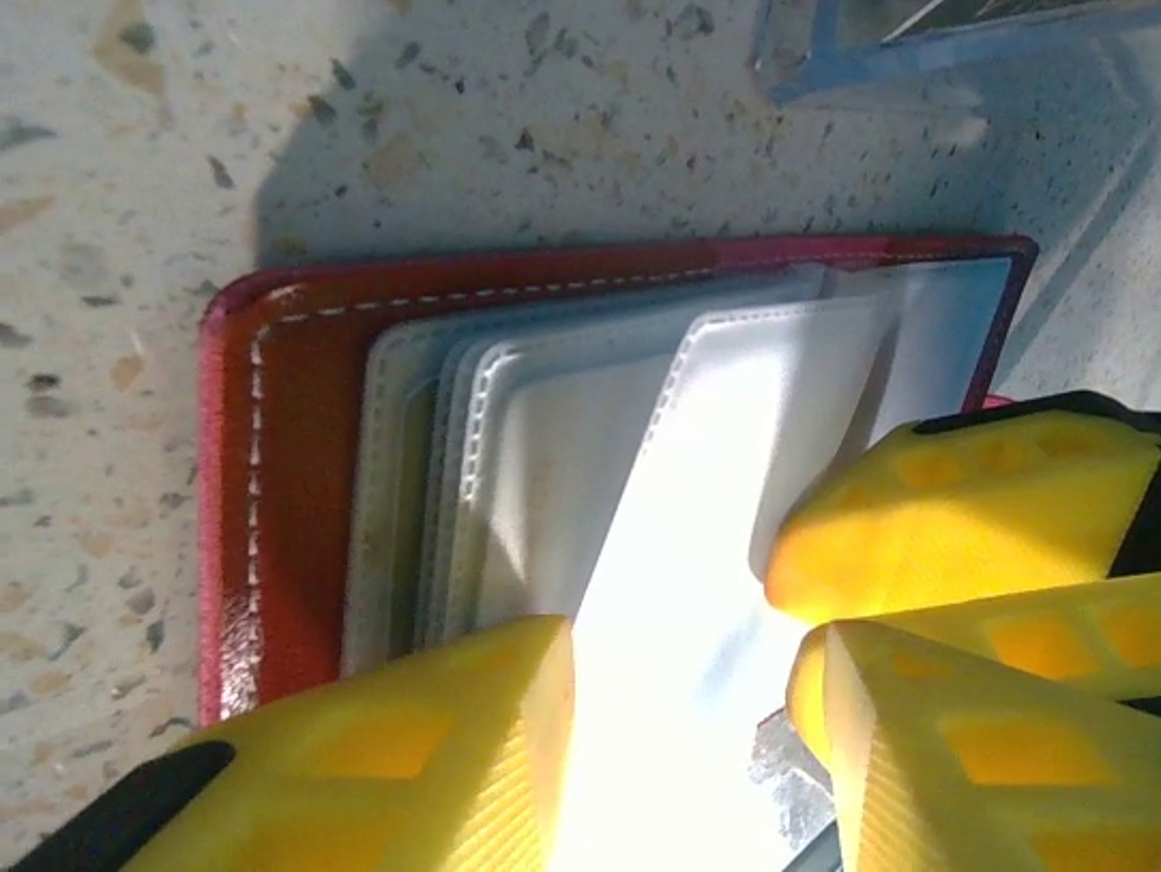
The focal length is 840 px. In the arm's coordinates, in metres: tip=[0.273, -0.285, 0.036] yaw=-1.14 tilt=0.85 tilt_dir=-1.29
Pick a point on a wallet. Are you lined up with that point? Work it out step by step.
Wallet: at (417, 422)
Where the gripper would land, going straight down: (597, 584)
Offset right in the picture ~ -0.016 m
Offset up in the picture ~ 0.033 m
Picture right, in the arm's axes = (cos(yaw), sin(yaw)) = (cos(-1.14), sin(-1.14)) = (0.418, -0.909)
Picture up, in the arm's axes = (-sin(yaw), cos(yaw)) = (0.909, 0.418)
Move = offset right * picture right + offset up * picture up = -0.016 * (0.418, -0.909) + 0.033 * (0.909, 0.418) = (0.023, 0.028) m
Goal = tip + move = (0.273, -0.285) + (0.023, 0.028) = (0.296, -0.257) m
Length of the move = sqrt(0.023**2 + 0.028**2) = 0.036 m
Lined up (within 0.02 m)? 0.036 >= 0.02, so no
